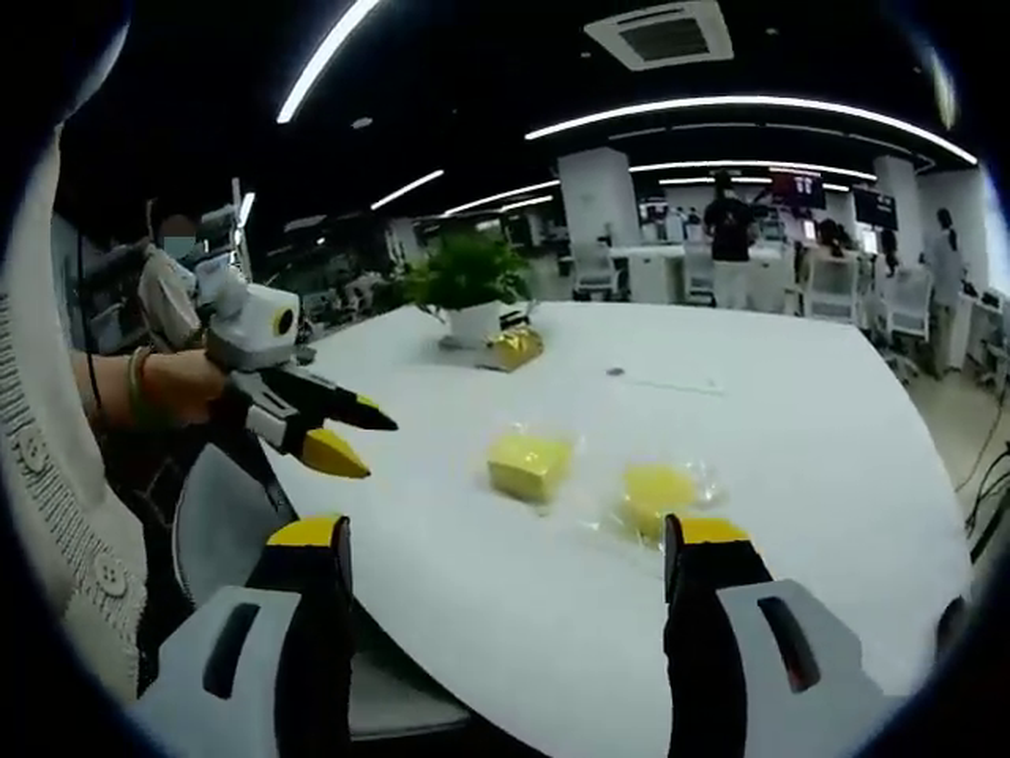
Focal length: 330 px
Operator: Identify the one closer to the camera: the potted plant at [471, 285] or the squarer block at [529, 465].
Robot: squarer block
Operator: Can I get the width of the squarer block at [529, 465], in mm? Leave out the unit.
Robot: 93
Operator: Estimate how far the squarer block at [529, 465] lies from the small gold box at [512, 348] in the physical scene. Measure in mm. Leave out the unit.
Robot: 420
